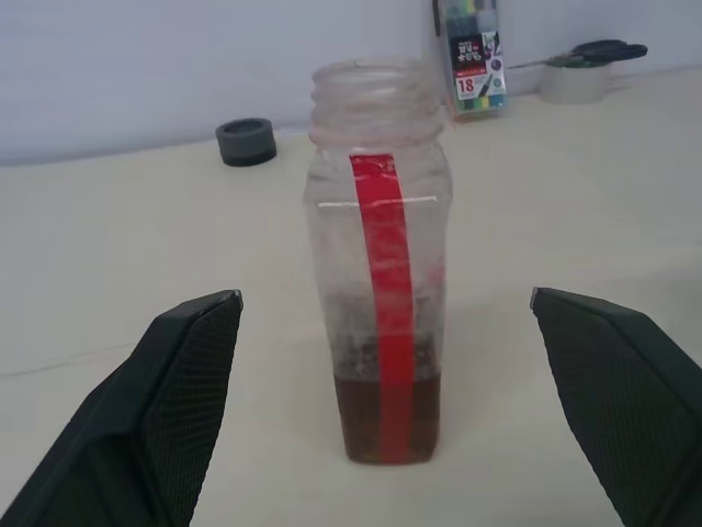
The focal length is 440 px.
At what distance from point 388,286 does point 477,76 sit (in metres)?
0.47

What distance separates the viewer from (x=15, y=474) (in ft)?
0.61

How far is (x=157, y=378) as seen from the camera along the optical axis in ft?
0.21

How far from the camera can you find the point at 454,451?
0.18 meters

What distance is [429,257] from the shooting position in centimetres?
12.6

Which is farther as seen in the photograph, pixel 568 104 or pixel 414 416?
pixel 568 104

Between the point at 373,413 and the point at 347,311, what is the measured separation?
49 mm

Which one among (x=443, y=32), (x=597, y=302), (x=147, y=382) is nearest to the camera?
(x=147, y=382)

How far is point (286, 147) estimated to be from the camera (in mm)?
503

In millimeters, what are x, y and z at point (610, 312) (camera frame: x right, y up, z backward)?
(47, -8, -77)

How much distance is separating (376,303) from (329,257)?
0.02 m

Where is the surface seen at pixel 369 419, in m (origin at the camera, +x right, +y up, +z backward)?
(0.006, -0.058, -0.163)

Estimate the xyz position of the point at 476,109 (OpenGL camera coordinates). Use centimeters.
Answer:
(15.1, 19.2, -52.0)

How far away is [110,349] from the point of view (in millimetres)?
249

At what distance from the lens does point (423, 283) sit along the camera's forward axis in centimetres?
13.0

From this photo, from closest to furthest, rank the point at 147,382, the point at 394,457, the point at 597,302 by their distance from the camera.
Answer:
the point at 147,382
the point at 597,302
the point at 394,457

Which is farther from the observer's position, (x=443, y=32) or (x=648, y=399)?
(x=443, y=32)

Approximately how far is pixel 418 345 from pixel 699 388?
8.8cm

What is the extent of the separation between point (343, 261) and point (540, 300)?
5.4cm

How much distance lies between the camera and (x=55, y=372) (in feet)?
0.78

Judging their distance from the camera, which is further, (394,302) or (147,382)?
(394,302)

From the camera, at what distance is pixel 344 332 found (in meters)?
0.14
